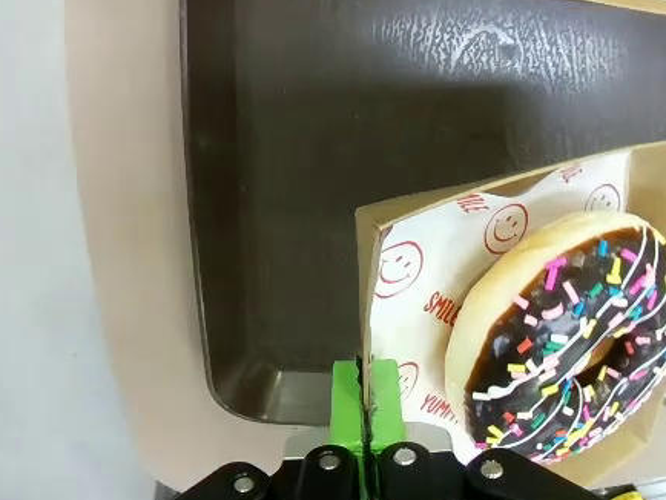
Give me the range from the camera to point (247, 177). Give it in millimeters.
263 mm.

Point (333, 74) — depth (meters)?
0.242 m.

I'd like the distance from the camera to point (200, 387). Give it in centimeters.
32.1 cm.

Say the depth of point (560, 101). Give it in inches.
9.5 in.

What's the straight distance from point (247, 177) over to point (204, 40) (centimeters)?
6.9 cm.

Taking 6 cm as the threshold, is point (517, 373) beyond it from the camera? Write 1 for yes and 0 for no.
1

